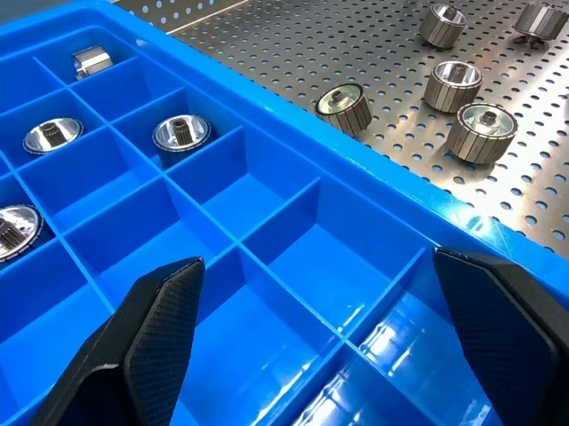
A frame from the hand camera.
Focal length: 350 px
* **distance camera to the blue tray (cm):** 14.0
* **the metal roller at column 455, row 82 - width (cm):** 4.0
* **sensor-to-metal roller at column 455, row 82 distance (cm):** 29.9
